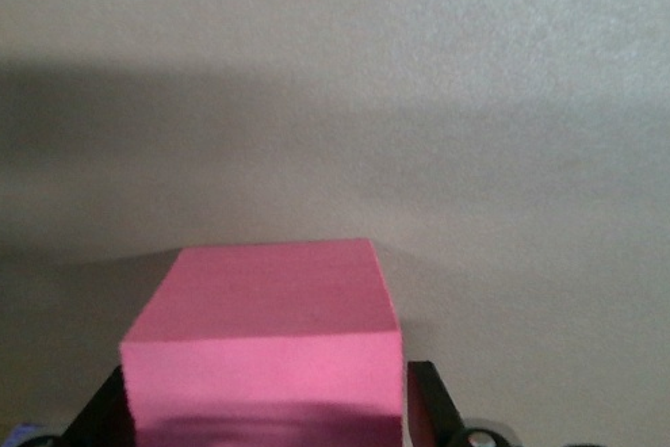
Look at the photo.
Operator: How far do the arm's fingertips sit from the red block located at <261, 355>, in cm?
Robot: Approx. 6 cm.
